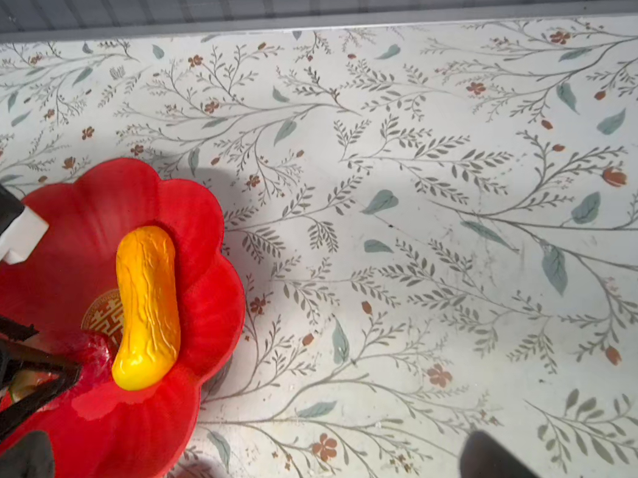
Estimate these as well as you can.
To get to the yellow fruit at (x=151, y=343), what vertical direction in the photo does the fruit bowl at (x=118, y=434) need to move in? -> Up
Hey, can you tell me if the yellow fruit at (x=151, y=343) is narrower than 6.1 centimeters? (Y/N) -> Y
